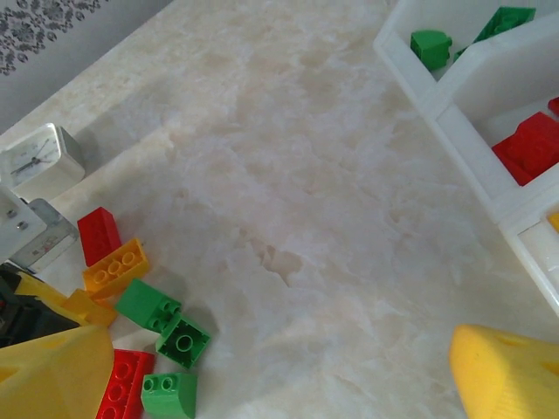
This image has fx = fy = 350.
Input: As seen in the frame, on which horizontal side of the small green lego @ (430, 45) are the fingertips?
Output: Left.
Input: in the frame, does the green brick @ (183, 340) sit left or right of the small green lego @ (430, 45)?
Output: Left.
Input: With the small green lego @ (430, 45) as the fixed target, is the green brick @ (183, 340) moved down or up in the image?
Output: Up.
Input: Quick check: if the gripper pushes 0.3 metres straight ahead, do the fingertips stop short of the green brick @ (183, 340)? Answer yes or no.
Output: No.
